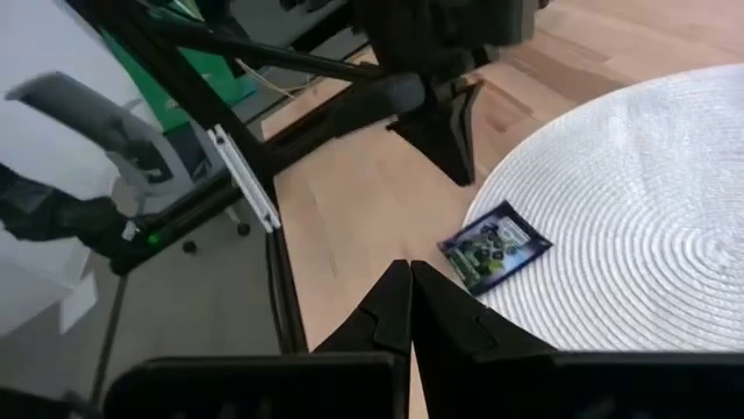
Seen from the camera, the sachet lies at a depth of thirty-two centimetres.
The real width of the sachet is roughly seven centimetres.
